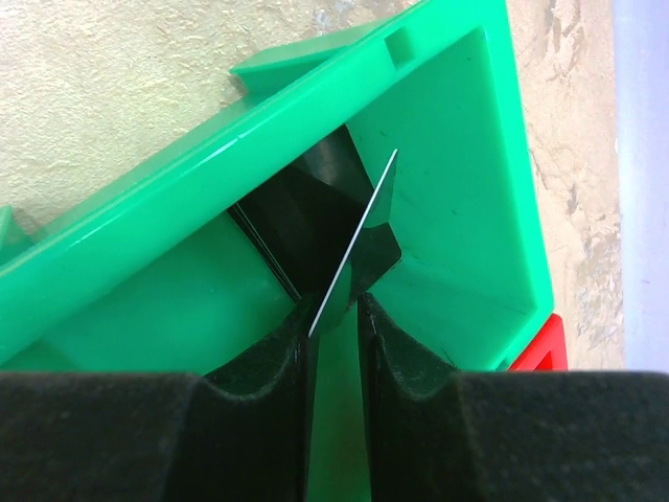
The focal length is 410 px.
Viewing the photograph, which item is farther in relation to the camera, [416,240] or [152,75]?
[416,240]

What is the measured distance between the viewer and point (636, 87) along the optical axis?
0.310 metres

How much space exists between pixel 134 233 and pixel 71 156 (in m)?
0.078

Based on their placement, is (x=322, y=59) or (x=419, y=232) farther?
(x=419, y=232)

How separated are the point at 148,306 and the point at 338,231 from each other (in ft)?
0.257

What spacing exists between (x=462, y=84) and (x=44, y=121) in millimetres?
116

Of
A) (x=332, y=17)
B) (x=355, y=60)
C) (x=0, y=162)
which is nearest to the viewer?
(x=355, y=60)

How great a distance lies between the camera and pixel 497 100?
0.104 m

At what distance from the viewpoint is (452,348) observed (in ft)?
0.501

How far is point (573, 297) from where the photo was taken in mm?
349

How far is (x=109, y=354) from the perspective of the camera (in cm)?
13.9

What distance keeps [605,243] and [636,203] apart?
48 millimetres

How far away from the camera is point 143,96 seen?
12.7 cm

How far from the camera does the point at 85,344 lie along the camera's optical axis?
0.134m

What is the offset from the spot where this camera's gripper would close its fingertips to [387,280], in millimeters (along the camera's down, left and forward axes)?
(-4, -23, 46)

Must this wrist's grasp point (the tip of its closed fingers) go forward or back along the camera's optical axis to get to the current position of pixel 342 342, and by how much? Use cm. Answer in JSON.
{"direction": "forward", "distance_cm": 2.1}

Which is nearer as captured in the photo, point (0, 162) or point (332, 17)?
point (0, 162)

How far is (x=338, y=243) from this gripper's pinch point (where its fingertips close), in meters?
0.034

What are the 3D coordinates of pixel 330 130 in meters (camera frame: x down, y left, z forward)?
(-0.024, 0.002, 0.078)

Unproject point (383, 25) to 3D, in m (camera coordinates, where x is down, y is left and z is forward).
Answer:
(-0.046, -0.008, 0.082)

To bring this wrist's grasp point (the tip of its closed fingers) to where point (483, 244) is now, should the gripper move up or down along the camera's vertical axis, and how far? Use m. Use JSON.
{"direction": "up", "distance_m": 0.020}

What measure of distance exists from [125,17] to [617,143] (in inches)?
14.01

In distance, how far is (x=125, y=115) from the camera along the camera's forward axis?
0.410 feet

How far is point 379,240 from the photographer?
18.9 centimetres

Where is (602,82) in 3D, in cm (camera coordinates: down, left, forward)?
(-12.3, -18.4, 28.6)

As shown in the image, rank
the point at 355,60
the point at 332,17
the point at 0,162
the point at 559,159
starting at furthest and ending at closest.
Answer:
1. the point at 559,159
2. the point at 332,17
3. the point at 0,162
4. the point at 355,60

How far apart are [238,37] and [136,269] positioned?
0.347ft
